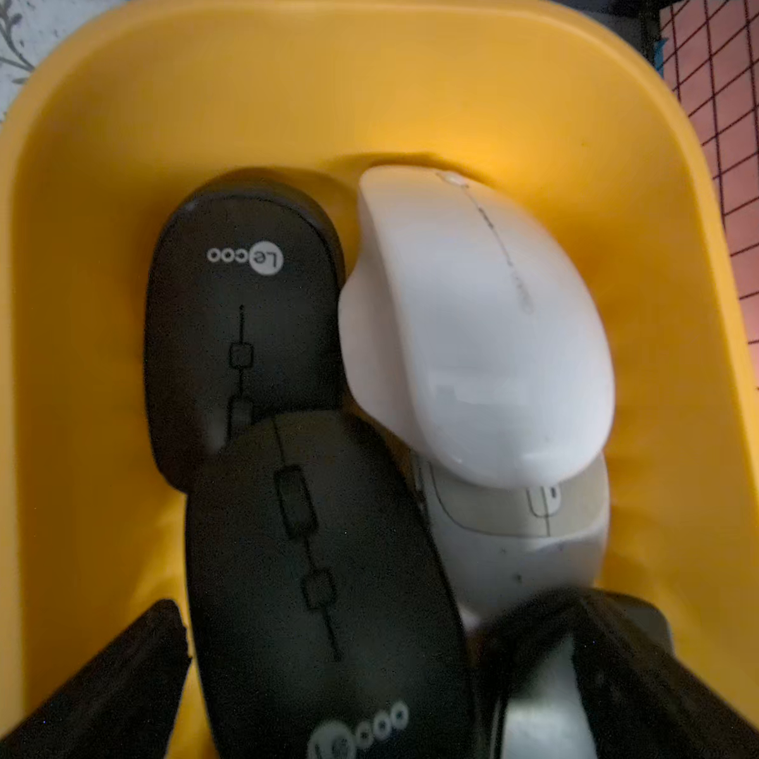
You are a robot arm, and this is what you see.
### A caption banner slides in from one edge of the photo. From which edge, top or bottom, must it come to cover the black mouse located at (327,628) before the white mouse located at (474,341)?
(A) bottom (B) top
A

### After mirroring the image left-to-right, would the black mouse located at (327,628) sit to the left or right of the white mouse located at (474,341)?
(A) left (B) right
B

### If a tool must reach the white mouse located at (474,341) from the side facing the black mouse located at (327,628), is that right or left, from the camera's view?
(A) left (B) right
A

